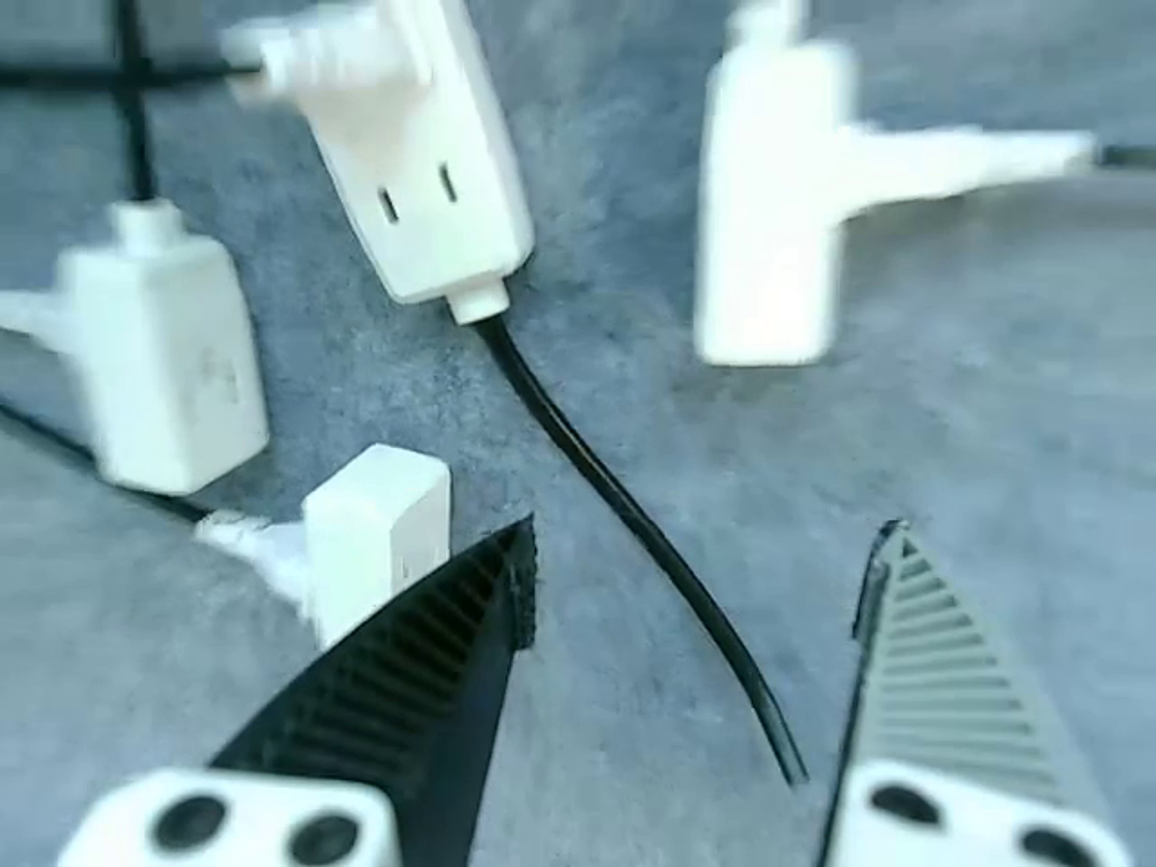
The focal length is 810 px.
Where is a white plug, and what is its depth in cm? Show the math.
Pixel: (147, 315)
Endpoints: (84, 247), (235, 466)
Apparent size = √((235 − 84)² + (466 − 247)²) = 266 px
True size ≈ 5.2 cm
Distance from the camera = focal length × true size ÷ apparent size = 810 × 5.2 ÷ 266 = 15.8 cm
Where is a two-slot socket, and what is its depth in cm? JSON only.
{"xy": [443, 170], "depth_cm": 14.3}
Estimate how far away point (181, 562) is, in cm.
21.5
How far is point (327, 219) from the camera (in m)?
0.169
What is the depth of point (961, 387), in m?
0.166
